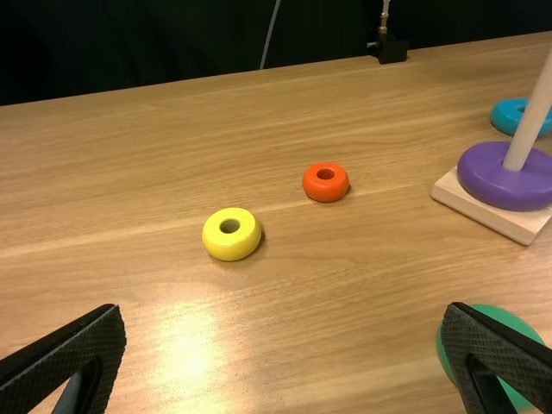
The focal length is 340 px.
**More than 10 cm between the camera and the spot at pixel (x=260, y=373)?
a. Yes
b. No**
a

**In this picture, how far from the camera is the spot at pixel (x=487, y=358)?
a. 30 cm
b. 18 cm
c. 6 cm
d. 11 cm**
c

**Find the distance between the spot at pixel (x=37, y=366) and the camera.
a. 6 cm
b. 13 cm**
a

**Farther one, the spot at pixel (x=123, y=206) or the spot at pixel (x=212, y=123)?
a. the spot at pixel (x=123, y=206)
b. the spot at pixel (x=212, y=123)**
b

**What's the as-the-crow-flies distance from the spot at pixel (x=260, y=373) to the spot at pixel (x=518, y=282)?
a. 12 cm
b. 7 cm
c. 19 cm
d. 31 cm**
c

**Estimate depth: the spot at pixel (x=518, y=282).
a. 24 cm
b. 11 cm**
a

